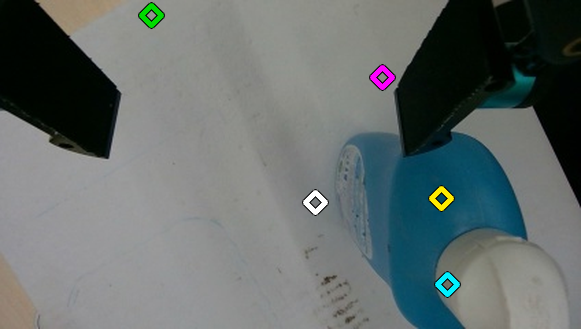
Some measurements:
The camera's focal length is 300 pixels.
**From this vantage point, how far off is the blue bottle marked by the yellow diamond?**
111 mm

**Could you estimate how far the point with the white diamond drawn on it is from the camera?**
279 mm

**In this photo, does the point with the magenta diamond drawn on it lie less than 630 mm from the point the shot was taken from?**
Yes

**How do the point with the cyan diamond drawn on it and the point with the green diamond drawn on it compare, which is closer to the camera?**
The point with the cyan diamond drawn on it

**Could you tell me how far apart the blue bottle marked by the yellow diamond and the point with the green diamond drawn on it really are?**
277 mm

